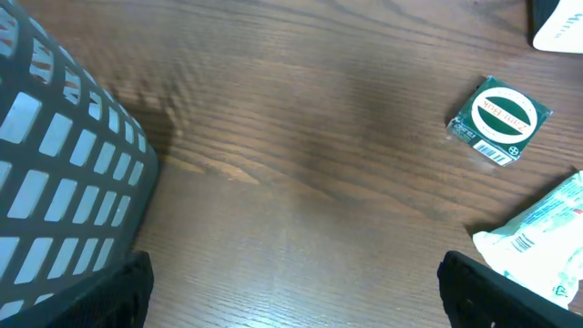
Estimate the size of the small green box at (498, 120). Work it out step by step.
Physical size ≈ 6.5 cm
Endpoints: (478, 150), (518, 92)
Size in the image = sqrt((518 - 478)^2 + (150 - 92)^2) = 70 px
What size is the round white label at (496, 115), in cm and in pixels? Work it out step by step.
Physical size ≈ 5.7 cm
Endpoints: (471, 115), (536, 115)
Size in the image = 536 - 471 = 65 px
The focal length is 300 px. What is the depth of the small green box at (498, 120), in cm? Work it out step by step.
Distance from the camera = focal length * physical size / size in the image = 300 * 6.5 / 70 = 27.9 cm
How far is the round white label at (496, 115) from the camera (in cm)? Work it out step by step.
Distance from the camera = focal length * physical size / size in the image = 300 * 5.7 / 65 = 26.3 cm
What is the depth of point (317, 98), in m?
0.324
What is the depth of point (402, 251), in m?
0.271
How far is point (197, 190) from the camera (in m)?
0.306
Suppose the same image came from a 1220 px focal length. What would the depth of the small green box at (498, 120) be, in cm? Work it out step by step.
Distance from the camera = focal length * physical size / size in the image = 1220 * 6.5 / 70 = 113.3 cm
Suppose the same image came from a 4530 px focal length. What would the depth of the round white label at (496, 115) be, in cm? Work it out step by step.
Distance from the camera = focal length * physical size / size in the image = 4530 * 5.7 / 65 = 397.2 cm
